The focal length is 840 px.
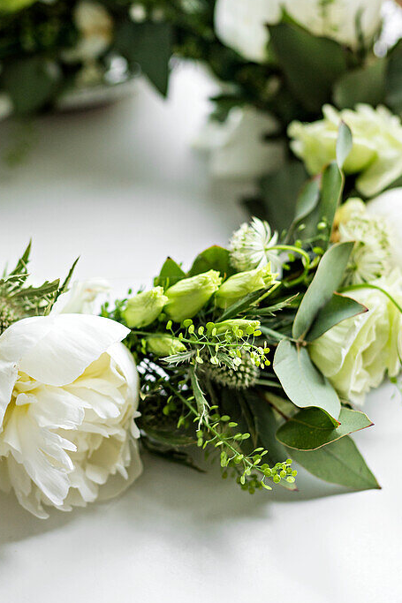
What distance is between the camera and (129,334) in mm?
510

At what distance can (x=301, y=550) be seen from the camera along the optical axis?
508 millimetres

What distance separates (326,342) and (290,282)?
0.07 metres

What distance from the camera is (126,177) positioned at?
84 cm

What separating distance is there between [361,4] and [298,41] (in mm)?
61

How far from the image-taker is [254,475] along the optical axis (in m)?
0.53

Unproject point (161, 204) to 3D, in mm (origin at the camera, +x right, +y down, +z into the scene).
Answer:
(-38, -93, 802)

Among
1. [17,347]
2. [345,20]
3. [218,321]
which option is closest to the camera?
[17,347]

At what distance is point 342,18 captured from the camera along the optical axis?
0.72m

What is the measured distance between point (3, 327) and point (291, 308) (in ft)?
0.61

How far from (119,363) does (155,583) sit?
5.1 inches

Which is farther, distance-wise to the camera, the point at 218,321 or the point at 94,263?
the point at 94,263

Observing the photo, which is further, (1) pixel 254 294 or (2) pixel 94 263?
(2) pixel 94 263

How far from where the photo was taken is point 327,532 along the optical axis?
0.52 meters

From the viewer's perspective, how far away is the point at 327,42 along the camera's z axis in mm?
716

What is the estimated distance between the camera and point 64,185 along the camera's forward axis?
0.82 m

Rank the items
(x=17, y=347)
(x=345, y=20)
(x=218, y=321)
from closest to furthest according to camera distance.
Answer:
(x=17, y=347) < (x=218, y=321) < (x=345, y=20)

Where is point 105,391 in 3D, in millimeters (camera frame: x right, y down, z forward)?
(-53, 50, 467)

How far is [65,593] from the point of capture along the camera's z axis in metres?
0.48

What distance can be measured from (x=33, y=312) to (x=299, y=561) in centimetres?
22

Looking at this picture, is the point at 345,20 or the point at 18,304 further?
the point at 345,20

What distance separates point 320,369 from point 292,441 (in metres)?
0.05

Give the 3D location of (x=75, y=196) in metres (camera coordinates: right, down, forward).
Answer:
(-0.12, -0.10, 0.81)
